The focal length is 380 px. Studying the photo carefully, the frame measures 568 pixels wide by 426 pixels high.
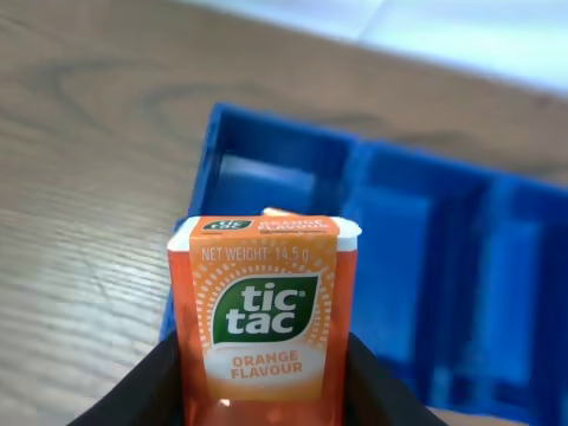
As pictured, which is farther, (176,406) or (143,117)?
(143,117)

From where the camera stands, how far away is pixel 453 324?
0.976ft

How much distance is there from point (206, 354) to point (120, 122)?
0.942 ft

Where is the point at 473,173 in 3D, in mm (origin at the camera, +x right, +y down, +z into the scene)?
(137, -29, 287)

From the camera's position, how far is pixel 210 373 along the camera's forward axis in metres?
0.079

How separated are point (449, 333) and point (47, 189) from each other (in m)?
0.333

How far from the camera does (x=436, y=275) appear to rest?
1.070 ft

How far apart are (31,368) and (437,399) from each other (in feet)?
0.988

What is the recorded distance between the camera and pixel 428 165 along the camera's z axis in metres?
0.284

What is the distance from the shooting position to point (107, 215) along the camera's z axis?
11.82 inches

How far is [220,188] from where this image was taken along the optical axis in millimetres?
318

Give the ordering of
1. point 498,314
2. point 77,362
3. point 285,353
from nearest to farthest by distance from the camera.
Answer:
point 285,353, point 77,362, point 498,314

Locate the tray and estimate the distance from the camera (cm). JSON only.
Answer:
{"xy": [276, 124], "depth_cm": 25.6}

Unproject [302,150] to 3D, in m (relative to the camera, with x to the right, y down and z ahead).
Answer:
(0.013, -0.047, 0.290)

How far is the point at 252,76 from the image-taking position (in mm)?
347

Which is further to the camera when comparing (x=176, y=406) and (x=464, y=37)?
(x=464, y=37)

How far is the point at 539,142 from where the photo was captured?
0.397m

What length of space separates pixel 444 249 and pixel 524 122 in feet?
0.580
